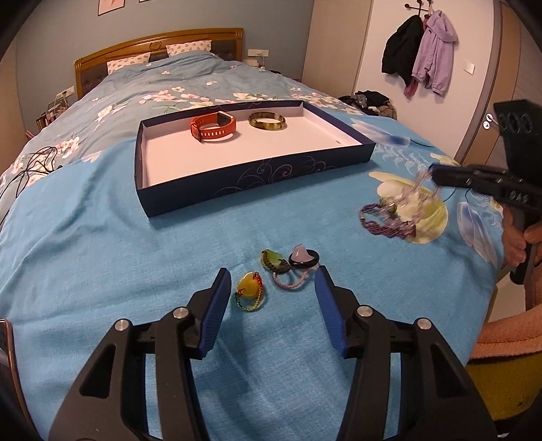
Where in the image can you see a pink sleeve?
(508, 336)

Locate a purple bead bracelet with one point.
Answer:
(386, 225)

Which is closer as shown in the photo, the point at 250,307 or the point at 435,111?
the point at 250,307

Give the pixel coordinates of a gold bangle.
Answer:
[266, 120]

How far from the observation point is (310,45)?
1.881 m

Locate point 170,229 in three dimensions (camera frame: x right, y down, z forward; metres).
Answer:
(-0.084, 0.008, 0.161)

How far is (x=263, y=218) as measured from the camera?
0.595 ft

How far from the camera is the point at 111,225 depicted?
0.498ft

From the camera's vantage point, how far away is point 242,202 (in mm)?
192

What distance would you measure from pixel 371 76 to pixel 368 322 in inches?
84.08

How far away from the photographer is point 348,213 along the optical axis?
19.8cm

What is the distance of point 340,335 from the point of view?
6.8 cm

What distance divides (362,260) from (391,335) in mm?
101

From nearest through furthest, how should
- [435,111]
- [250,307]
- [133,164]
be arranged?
1. [250,307]
2. [133,164]
3. [435,111]

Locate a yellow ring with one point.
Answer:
(249,290)

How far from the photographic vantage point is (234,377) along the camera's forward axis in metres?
0.094

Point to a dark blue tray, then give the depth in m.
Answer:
(256, 176), 0.198 m

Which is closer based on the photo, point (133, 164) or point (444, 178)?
point (444, 178)

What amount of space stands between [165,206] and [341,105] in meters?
0.925

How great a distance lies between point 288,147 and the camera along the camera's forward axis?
0.900 feet

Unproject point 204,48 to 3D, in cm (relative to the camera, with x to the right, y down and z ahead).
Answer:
(-62.8, -159.8, 140.0)

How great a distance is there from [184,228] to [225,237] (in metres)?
0.036

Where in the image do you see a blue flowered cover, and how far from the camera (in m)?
(100, 237), 0.142 m
